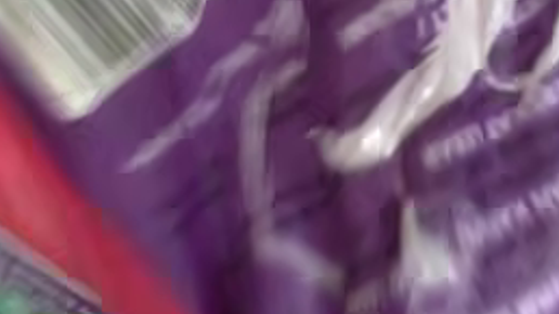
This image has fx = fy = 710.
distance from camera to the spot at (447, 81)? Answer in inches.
roughly 3.2 inches
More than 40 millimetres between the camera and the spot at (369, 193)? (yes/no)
yes
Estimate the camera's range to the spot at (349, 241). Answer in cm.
roughly 7.6 centimetres
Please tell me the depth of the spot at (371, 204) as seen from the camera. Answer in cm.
roughly 7.8 centimetres
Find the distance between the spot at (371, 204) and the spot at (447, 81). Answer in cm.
roughly 1.8 centimetres
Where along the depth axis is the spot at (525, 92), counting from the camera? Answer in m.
roughly 0.084 metres
